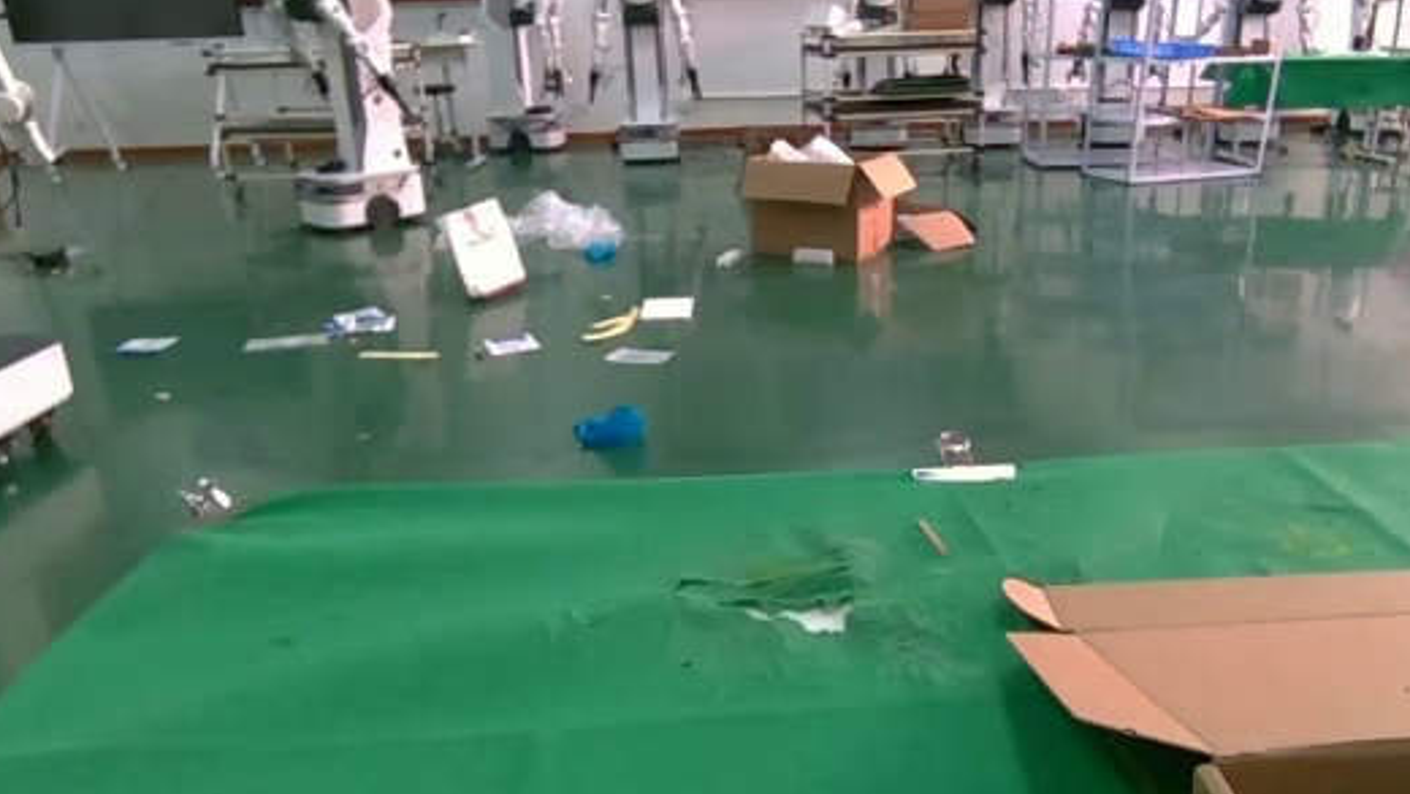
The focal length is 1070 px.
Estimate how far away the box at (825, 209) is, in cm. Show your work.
Actual span ≈ 56.7 cm
Edge pixels: (750, 211), (893, 208)
Span in the image = √((893 - 750)² + (211 - 208)²) = 143 px
Distance from the camera = focal length · actual span / span in the image = 1070 · 56.7 / 143 = 424.3 cm
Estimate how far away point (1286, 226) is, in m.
4.53
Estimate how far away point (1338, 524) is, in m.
0.70
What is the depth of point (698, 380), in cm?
307.8
